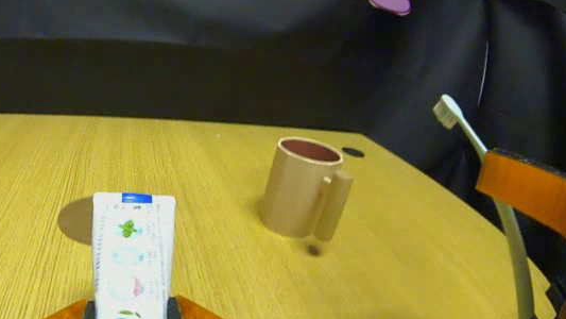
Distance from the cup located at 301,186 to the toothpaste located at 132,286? 9.3 inches
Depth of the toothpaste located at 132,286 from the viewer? 4.6 inches
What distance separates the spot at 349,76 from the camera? 31.3 inches
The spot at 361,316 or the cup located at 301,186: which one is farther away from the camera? the cup located at 301,186
